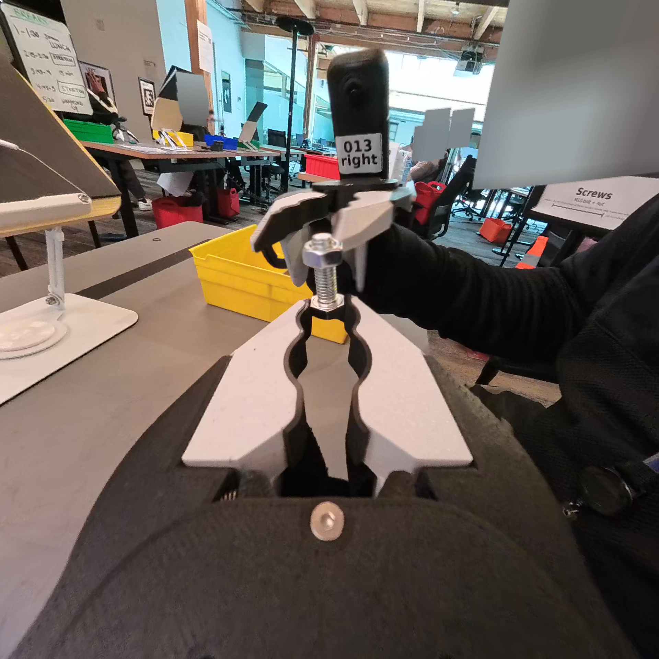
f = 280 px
The 3D distance between the yellow bin at (x=246, y=278) and the silver bolt at (x=325, y=285) comes to 34.6 centimeters.
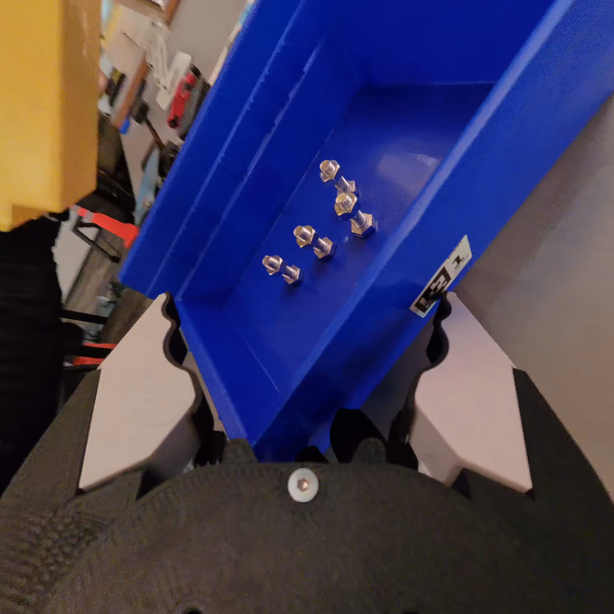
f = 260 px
The 3D distance between the spot at pixel (x=256, y=212) and the blue bin at (x=382, y=139) comes to 12.3 centimeters.
